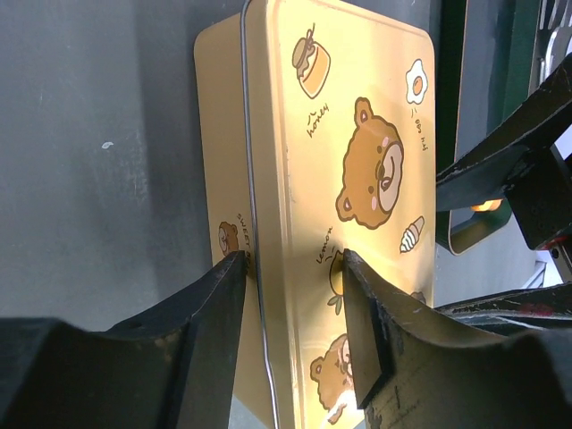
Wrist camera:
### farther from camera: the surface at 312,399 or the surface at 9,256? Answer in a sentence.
Ranking the surface at 312,399 and the surface at 9,256 by depth, the farther comes out as the surface at 312,399.

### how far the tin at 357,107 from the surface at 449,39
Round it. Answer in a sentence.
The straight-line distance between the tin at 357,107 and the surface at 449,39 is 19 centimeters.

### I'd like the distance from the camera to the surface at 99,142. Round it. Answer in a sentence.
The camera is separated from the surface at 99,142 by 13 centimeters.

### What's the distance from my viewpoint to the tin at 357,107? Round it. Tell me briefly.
The depth of the tin at 357,107 is 14 centimeters.

